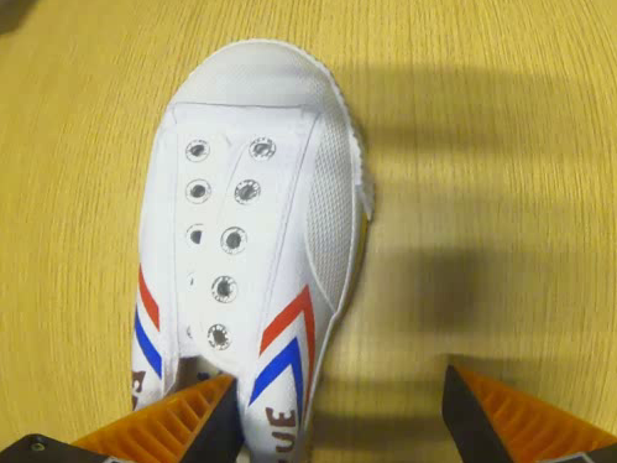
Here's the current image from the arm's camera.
- Find the real distance, not the image one, between the yellow wooden desk at (595, 191) and the white canvas shoe at (247, 251). Measure in inches. Roughly is fine.
- About 6 in
- Tell me the distance from the viewpoint to the spot at pixel (456, 454). Measure in inches. Roughly is fine.
- About 6 in
- What's the camera's distance to the white canvas shoe at (247, 251)? Measure in inches. Roughly is fine.
- About 5 in
- For the log: distance between the spot at pixel (524, 374) and the spot at pixel (466, 259)? Measure in inches. Roughly is fine.
- About 3 in
- From this vantage point, how far off is the yellow wooden desk at (595, 191)? Measure in inches. Roughly is fine.
- About 6 in
- I need to know: is the spot at pixel (524, 374) nearer the camera than the spot at pixel (204, 329) is? Reply YES or NO.
- NO
- Using depth, how far is the spot at pixel (456, 454) from the spot at pixel (481, 42)? Measure in inches. Roughly is fine.
- About 10 in
- Give me the depth of the spot at pixel (466, 259). Measure in inches. Roughly is fine.
- About 7 in
